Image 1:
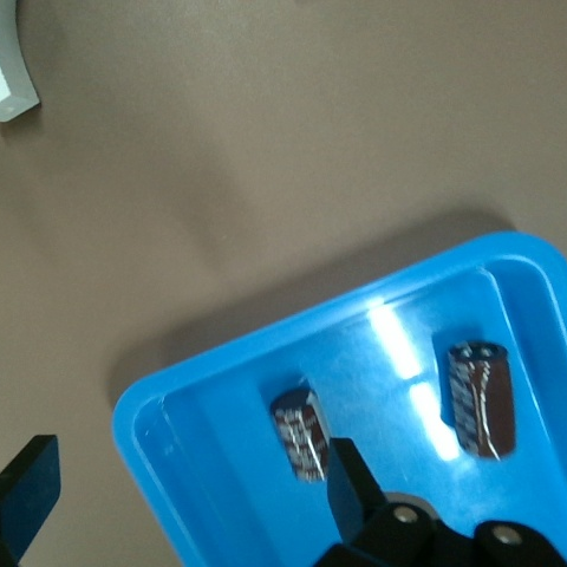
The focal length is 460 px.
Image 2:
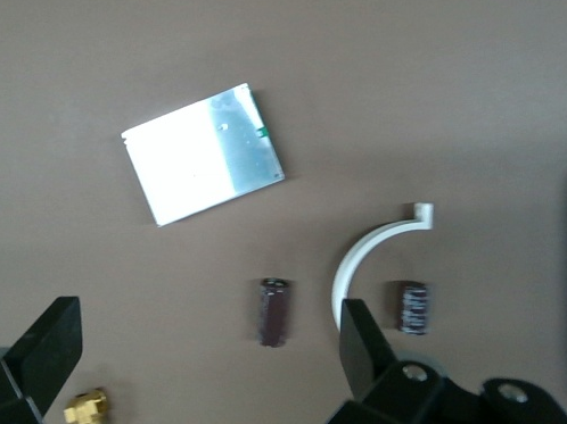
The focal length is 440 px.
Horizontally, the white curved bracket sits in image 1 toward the left.
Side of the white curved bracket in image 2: right.
